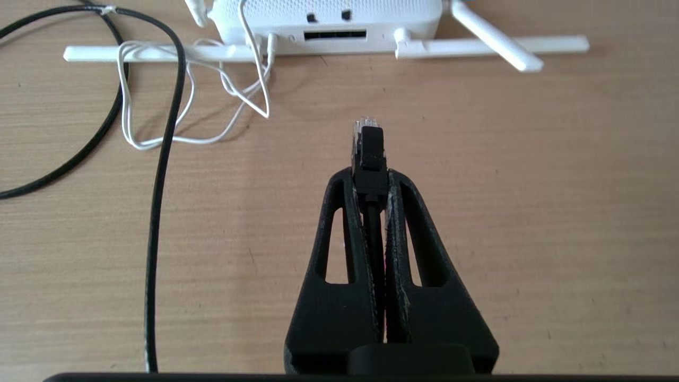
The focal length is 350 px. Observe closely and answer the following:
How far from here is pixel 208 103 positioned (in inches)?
11.68

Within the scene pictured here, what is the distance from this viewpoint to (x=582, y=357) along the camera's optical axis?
0.210m

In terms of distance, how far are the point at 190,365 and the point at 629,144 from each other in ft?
1.171

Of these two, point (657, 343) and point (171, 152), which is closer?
point (657, 343)

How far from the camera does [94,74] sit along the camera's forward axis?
0.315 metres

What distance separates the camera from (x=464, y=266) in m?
0.235

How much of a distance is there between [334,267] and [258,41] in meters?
0.201

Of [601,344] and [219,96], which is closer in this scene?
[601,344]

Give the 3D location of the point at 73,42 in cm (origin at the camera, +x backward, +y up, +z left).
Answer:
(-33.4, 14.8, 26.2)

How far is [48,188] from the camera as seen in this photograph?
0.275 meters

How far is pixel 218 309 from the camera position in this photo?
0.763ft

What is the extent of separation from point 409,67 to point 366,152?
0.722ft

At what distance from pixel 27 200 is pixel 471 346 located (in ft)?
1.127

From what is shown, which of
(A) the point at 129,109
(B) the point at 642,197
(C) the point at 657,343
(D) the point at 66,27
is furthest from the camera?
(D) the point at 66,27

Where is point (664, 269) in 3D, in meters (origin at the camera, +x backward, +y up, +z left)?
(-0.229, -0.050, -0.215)

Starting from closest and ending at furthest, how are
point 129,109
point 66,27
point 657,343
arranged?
point 657,343 < point 129,109 < point 66,27

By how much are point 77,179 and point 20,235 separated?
0.056 m

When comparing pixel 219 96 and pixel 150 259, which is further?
pixel 219 96

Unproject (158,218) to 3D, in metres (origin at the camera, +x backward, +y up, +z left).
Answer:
(-0.255, -0.018, 0.136)

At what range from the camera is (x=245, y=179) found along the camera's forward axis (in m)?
0.270

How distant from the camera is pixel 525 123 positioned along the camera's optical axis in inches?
10.95

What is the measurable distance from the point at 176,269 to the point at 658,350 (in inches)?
12.45

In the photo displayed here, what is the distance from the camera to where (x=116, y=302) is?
23.8 centimetres
